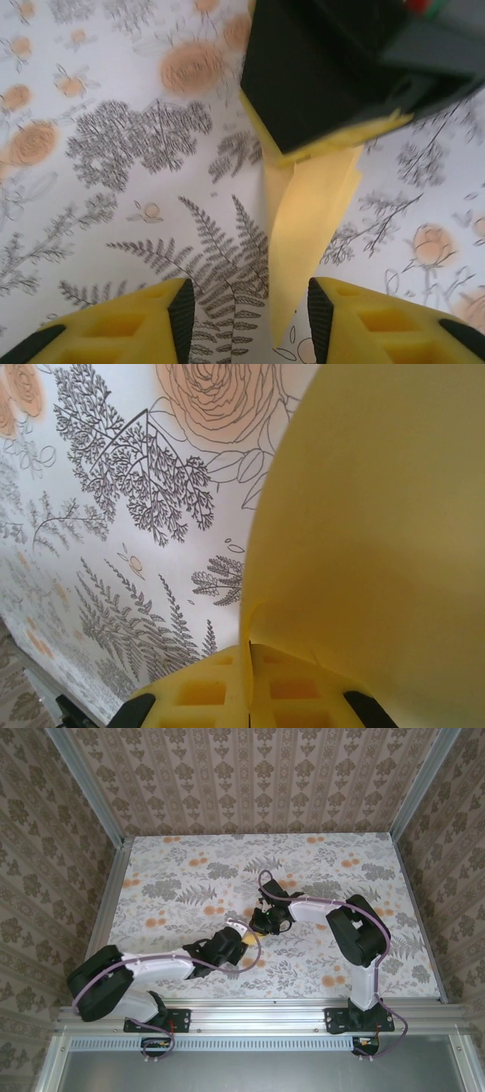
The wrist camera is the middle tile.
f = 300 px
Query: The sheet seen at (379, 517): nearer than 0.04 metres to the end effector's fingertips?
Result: No
